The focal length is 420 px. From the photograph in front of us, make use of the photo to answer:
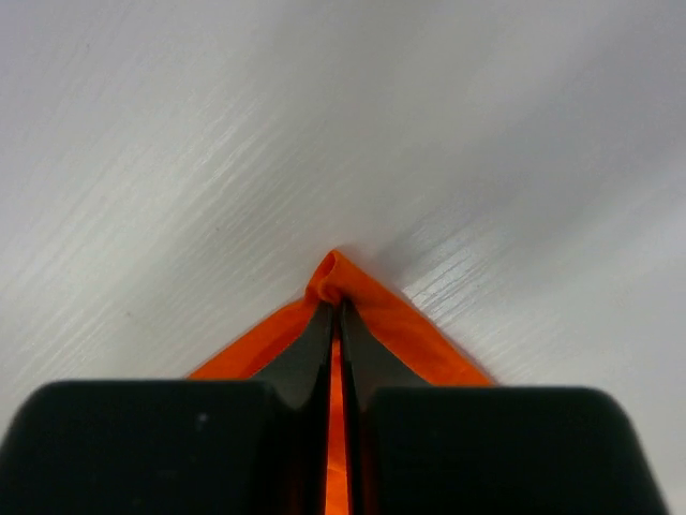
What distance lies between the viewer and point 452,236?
5.36 inches

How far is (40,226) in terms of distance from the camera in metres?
0.144

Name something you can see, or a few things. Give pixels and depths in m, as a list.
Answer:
- white table (215, 161): 0.130 m

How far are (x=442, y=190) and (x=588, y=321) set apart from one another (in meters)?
0.072

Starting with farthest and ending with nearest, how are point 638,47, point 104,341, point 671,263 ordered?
1. point 104,341
2. point 671,263
3. point 638,47

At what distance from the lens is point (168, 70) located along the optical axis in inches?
4.70

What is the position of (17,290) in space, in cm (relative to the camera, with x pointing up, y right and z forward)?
(-1.1, -12.2, 15.6)

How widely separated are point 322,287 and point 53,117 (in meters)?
0.098

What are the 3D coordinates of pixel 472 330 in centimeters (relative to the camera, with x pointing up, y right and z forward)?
(-2.6, 4.6, 15.1)

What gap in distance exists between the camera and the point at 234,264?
145 millimetres

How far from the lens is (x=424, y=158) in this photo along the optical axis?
0.126 metres

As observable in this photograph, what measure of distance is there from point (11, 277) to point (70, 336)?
0.030 meters

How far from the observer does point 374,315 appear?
14.8cm

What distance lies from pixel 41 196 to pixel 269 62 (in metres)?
0.090

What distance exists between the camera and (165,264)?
0.483 ft

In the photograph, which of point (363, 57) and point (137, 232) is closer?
point (363, 57)

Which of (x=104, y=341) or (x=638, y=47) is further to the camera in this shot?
(x=104, y=341)

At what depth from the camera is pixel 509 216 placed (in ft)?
0.432
